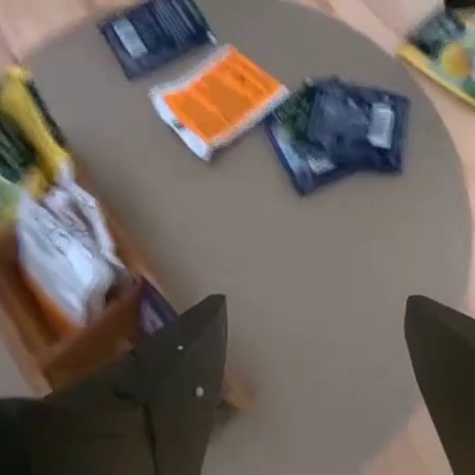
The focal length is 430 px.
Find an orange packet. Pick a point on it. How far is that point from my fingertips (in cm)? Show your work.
Where the fingertips would meet: pixel (322, 312), depth ~ 10.9 cm
Orange packet: pixel (221, 95), depth ~ 30.6 cm
Forward = object depth - fingertip depth = 30.6 - 10.9 = 19.7 cm
Right of the fingertips ~ -5.4 cm
Down from the fingertips ~ -12.2 cm
Total distance = sqrt(forward**2 + right**2 + down**2) = sqrt(19.7**2 + (-5.4)**2 + (-12.2)**2) = 23.8 cm
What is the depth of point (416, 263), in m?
0.26
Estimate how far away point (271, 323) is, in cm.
25.7
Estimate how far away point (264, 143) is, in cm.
29.6
